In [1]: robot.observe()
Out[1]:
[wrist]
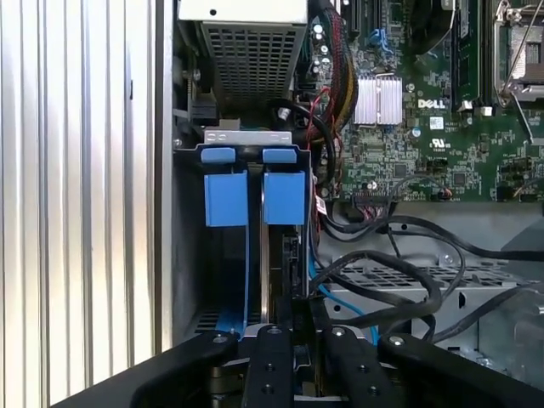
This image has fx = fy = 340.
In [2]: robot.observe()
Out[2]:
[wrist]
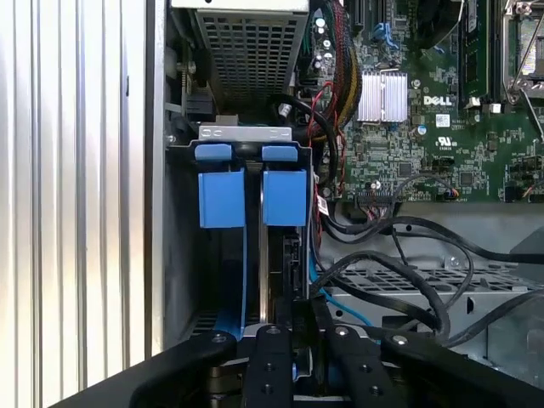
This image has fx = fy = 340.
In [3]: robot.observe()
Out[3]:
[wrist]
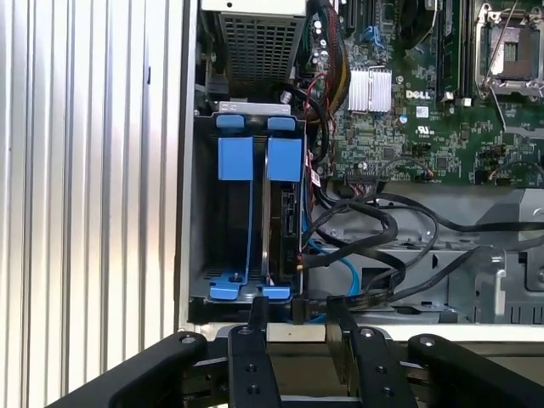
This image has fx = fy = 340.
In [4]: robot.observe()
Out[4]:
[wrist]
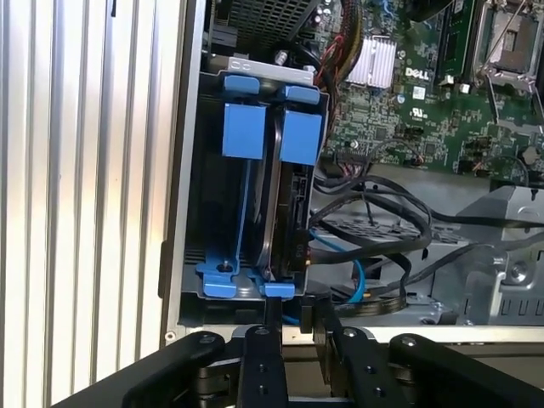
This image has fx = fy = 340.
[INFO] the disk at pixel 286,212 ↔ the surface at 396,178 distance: 21 centimeters.
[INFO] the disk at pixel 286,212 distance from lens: 18 centimeters.
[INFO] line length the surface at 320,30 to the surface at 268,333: 28 centimeters.
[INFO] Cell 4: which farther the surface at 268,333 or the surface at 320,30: The surface at 320,30.
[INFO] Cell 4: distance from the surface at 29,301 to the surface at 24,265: 3 centimeters.
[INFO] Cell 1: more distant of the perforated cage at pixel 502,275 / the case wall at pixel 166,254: The perforated cage.
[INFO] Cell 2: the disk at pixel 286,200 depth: 16 centimeters.
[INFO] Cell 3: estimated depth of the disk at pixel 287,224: 21 centimeters.
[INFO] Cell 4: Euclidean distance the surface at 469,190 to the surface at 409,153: 10 centimeters.
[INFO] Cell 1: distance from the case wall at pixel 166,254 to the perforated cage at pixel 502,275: 26 centimeters.
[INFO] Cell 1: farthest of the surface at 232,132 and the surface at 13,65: The surface at 13,65.
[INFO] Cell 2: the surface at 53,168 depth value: 30 centimeters.
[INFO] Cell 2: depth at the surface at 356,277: 27 centimeters.
